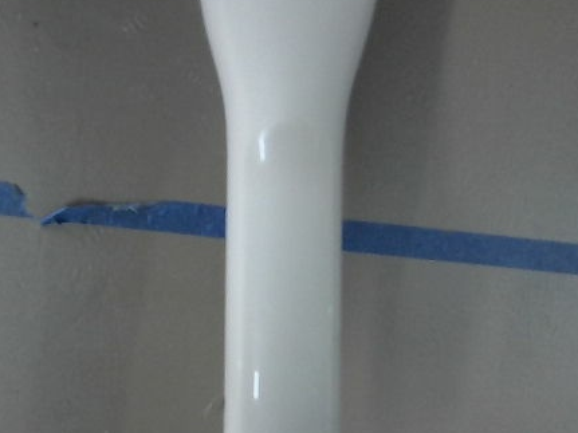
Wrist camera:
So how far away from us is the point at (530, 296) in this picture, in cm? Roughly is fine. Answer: 20 centimeters
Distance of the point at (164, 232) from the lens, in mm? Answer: 181 millimeters
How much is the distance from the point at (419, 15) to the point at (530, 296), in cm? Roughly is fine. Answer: 9 centimeters
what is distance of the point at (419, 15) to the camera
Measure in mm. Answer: 174 millimeters
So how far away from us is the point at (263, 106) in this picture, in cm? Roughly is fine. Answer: 12 centimeters
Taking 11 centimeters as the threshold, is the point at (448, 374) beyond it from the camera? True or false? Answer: True
